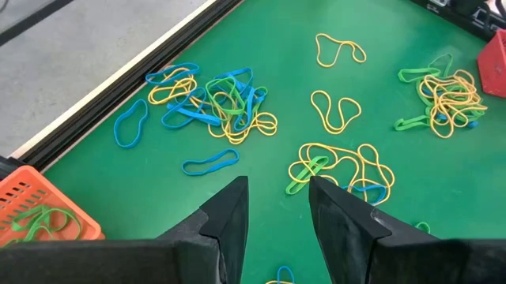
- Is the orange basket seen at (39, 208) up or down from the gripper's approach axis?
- Go down.
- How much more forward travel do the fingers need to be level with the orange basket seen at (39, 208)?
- 14.9 centimeters or so.
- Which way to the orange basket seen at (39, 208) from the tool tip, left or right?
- I'd say left.
